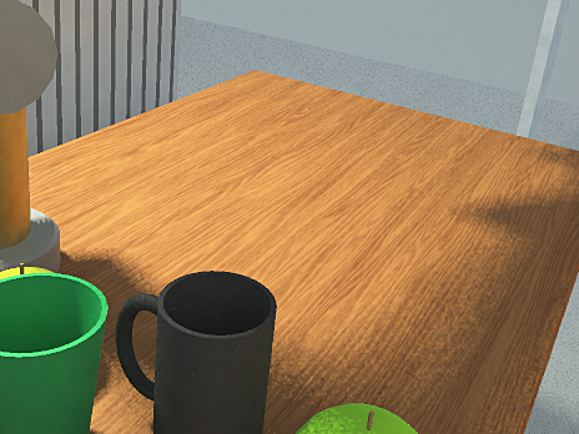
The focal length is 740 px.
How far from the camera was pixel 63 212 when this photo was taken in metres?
0.70

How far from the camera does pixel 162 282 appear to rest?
61.5cm

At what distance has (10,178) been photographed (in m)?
0.55

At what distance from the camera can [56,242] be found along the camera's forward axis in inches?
23.39

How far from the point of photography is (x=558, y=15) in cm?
265.5

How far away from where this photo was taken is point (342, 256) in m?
0.69

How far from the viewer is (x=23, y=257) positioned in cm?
56.3

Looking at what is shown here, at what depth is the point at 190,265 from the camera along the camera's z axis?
64.4 centimetres

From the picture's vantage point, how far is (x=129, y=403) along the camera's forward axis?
0.49 meters
